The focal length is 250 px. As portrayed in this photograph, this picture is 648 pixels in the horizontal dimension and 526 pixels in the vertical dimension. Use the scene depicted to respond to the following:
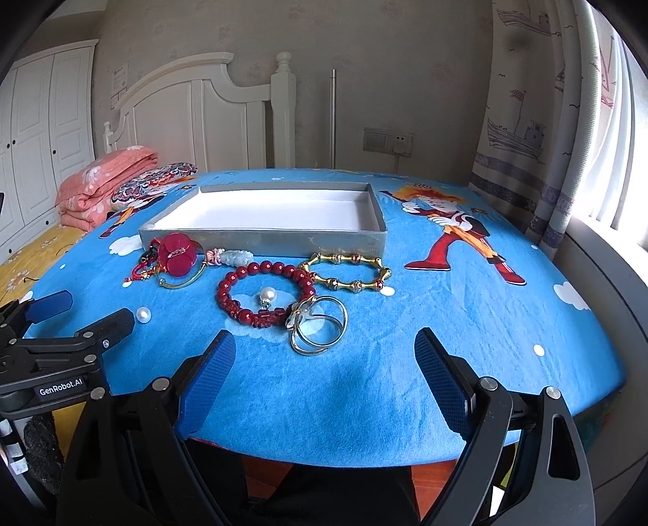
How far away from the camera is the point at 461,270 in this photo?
23.7cm

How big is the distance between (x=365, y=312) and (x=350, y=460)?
112 mm

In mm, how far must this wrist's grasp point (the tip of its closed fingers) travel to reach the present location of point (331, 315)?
58

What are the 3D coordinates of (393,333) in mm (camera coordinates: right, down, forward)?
(49, 48, 171)

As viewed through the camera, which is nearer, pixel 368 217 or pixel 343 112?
pixel 368 217

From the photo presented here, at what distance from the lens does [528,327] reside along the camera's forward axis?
0.541ft

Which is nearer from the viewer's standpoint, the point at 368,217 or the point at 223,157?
the point at 368,217

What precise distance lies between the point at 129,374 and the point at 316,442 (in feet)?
0.455

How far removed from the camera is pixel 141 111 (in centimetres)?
92.2

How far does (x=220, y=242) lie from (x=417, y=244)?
0.221 m

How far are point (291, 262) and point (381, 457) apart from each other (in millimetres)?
188

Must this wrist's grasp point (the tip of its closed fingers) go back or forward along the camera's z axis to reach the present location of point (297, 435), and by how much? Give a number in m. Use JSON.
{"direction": "back", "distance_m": 0.019}

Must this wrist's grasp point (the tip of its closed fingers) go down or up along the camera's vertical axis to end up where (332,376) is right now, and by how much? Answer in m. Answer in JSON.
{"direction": "down", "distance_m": 0.030}

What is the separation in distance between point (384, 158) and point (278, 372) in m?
0.861

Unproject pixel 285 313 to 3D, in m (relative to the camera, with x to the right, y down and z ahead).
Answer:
(-0.029, 0.033, 0.176)

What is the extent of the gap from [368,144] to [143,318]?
2.864ft

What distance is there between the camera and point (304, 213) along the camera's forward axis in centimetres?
34.0

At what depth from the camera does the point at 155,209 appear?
1.299 feet

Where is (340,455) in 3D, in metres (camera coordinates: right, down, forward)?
(0.007, 0.096, 0.102)

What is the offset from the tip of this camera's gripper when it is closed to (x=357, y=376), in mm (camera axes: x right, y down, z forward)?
(18, 31, 13)

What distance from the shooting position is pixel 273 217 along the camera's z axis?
33.0cm

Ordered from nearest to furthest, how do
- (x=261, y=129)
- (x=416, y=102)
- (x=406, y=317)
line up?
(x=406, y=317), (x=416, y=102), (x=261, y=129)

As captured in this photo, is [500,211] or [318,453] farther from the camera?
[500,211]

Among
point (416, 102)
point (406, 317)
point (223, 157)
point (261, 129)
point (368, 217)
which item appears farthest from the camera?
point (223, 157)

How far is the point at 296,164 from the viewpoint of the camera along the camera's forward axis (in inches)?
36.94

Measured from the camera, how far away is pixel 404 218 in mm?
345

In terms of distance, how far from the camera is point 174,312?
183mm
